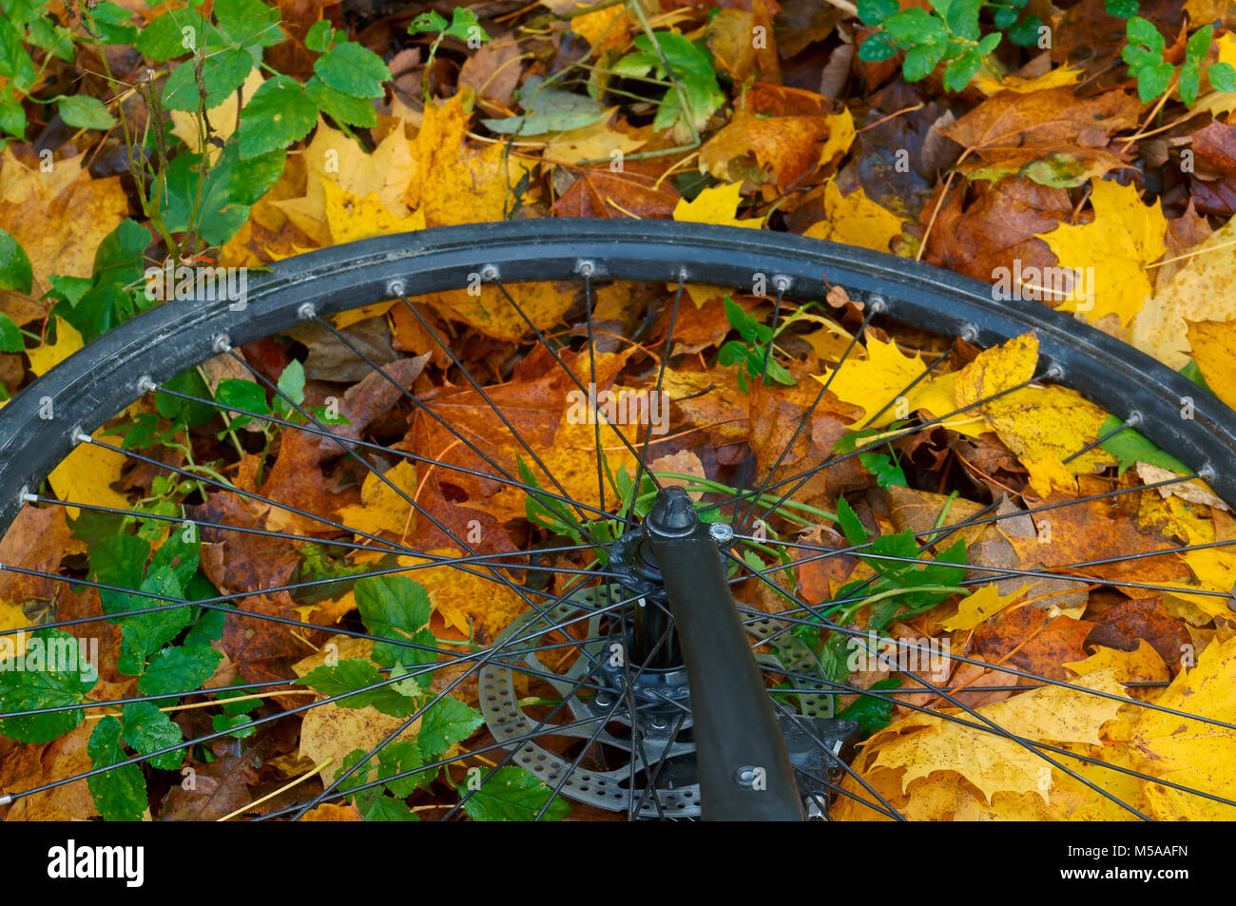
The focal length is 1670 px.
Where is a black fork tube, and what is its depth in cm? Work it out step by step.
Location: (724, 688)
Edge pixels: (681, 535), (761, 819)
Size in the image = √((761 - 681)² + (819 - 535)²) = 295 px
True size ≈ 11.3 cm
Distance = focal length · true size / size in the image = 1670 · 11.3 / 295 = 64.0 cm
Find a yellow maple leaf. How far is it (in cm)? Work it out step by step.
Location: (999, 749)
Edge pixels: (876, 766), (1120, 707)
Size in the image = √((1120 - 876)² + (766 - 707)²) = 251 px
True size ≈ 11.7 cm
Distance = focal length · true size / size in the image = 1670 · 11.7 / 251 = 77.8 cm
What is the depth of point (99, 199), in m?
1.044
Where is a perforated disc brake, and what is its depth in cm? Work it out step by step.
Location: (604, 709)
Edge pixels: (482, 703), (831, 715)
Size in the image = √((831 - 482)² + (715 - 703)²) = 349 px
True size ≈ 16.5 cm
Distance = focal length · true size / size in the image = 1670 · 16.5 / 349 = 79.0 cm
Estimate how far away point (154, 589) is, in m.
0.833
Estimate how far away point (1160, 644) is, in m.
0.840
